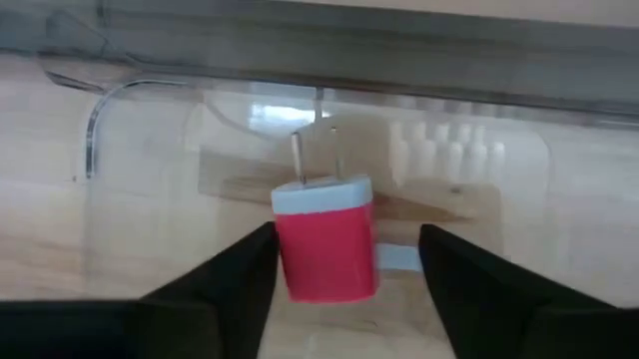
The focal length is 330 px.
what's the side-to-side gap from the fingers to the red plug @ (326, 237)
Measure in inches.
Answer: 0.3in left
